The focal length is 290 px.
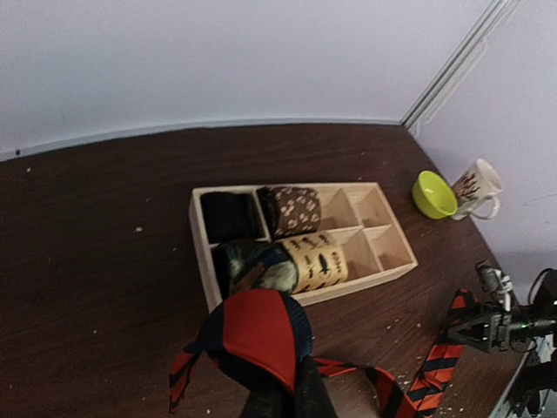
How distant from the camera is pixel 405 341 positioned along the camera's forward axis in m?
0.40

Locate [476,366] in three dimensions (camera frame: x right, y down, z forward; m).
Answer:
(0.357, 0.278, 0.423)

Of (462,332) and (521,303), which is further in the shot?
(521,303)

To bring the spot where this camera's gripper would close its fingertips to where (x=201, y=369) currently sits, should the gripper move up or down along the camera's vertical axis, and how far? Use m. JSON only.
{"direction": "down", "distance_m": 0.116}

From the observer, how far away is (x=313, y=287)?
0.33 meters

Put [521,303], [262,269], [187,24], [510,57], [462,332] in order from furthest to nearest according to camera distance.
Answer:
1. [521,303]
2. [510,57]
3. [462,332]
4. [187,24]
5. [262,269]

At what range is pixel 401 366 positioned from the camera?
0.38 metres

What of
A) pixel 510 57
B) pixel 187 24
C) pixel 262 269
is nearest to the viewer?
pixel 262 269

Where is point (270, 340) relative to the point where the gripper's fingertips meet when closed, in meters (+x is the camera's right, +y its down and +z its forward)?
(-0.006, -0.016, -0.010)

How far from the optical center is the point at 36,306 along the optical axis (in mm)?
244

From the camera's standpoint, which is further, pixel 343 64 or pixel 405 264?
pixel 343 64

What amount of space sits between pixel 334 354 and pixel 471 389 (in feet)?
0.98

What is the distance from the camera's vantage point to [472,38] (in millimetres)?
583

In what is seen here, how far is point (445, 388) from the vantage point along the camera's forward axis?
1.225ft

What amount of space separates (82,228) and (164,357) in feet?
0.63

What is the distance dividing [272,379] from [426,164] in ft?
2.53

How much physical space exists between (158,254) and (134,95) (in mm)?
250

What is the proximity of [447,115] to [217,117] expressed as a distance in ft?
2.16

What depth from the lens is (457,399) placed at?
1.222 feet

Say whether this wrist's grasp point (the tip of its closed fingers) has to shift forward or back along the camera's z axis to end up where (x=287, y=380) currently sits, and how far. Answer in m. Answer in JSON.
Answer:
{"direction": "back", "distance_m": 0.019}

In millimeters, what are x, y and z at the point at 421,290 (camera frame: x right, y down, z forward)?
(239, 128, 470)

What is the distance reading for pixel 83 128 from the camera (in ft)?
1.23

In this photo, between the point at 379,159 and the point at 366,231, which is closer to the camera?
the point at 366,231

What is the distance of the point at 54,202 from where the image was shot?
315 millimetres

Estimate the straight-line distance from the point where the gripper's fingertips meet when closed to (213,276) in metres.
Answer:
0.22

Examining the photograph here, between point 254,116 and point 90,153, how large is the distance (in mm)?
314

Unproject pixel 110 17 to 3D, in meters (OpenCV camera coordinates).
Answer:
(-0.223, -0.253, 0.265)
